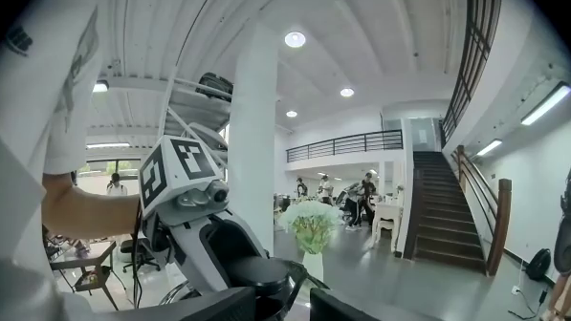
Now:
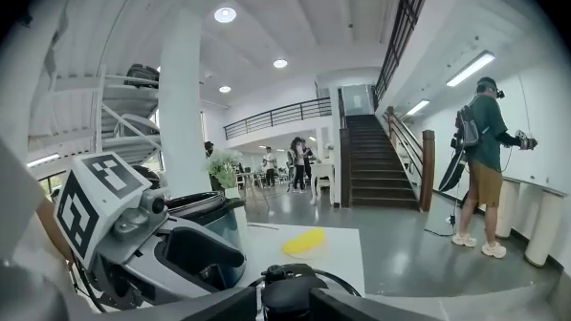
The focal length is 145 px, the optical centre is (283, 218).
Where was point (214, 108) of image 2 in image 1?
[279, 131]
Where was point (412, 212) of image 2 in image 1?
[477, 275]
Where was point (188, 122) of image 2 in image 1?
[260, 144]
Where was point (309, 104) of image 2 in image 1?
[373, 136]
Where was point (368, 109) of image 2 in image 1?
[434, 145]
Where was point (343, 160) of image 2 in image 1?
[414, 205]
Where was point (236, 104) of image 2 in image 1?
[301, 129]
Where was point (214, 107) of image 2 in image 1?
[279, 130]
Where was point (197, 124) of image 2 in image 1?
[269, 147]
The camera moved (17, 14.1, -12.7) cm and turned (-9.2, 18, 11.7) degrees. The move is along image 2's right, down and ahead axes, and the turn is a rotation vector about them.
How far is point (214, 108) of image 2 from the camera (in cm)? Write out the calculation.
Same point in image 1: (279, 131)
Lens distortion: too large to triangulate
Depth ≈ 592.9 cm
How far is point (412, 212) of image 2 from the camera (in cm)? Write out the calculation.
Same point in image 1: (477, 275)
Lens distortion: too large to triangulate
Depth ≈ 179.4 cm
